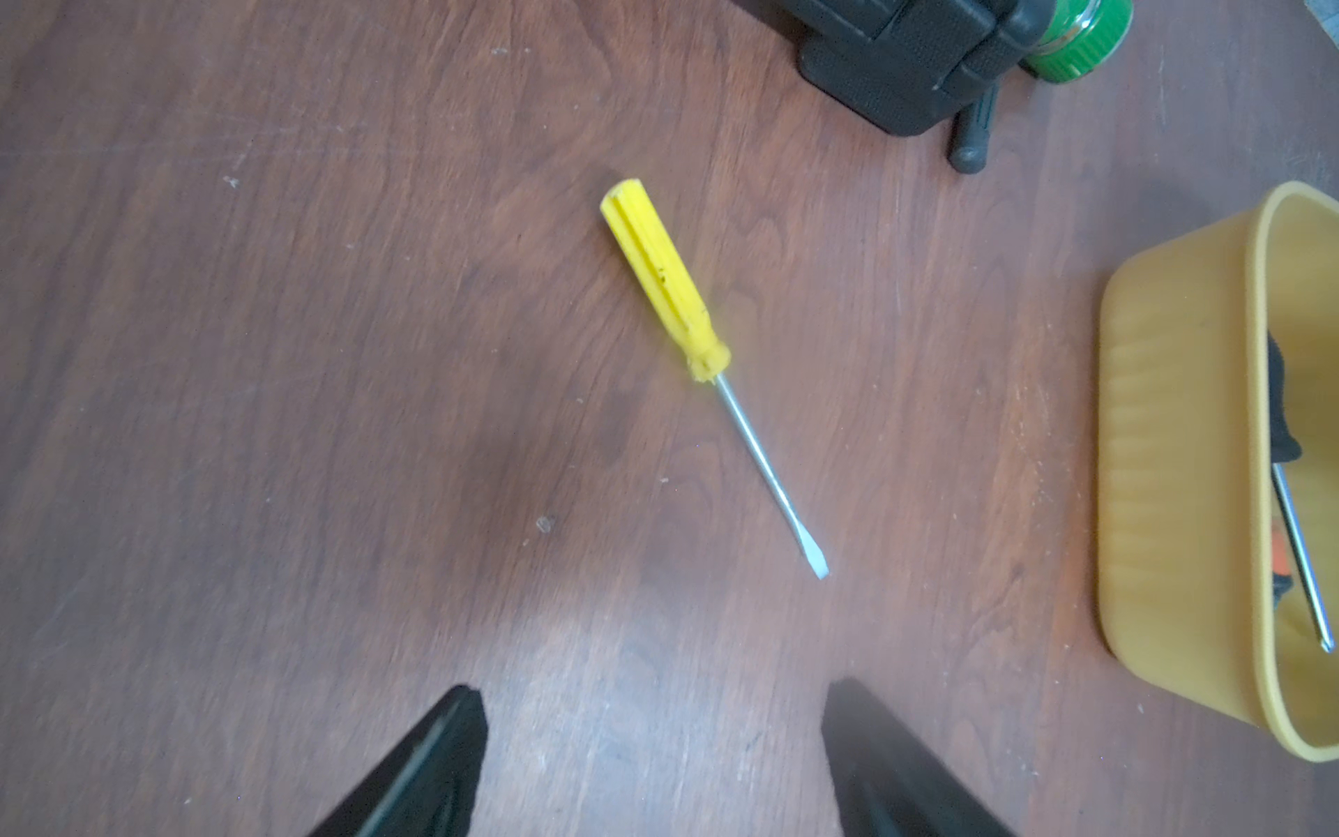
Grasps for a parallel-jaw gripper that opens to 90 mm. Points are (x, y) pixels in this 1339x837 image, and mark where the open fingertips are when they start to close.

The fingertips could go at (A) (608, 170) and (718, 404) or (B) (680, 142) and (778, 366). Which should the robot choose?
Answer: A

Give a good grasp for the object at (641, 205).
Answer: [[621, 319], [697, 268]]

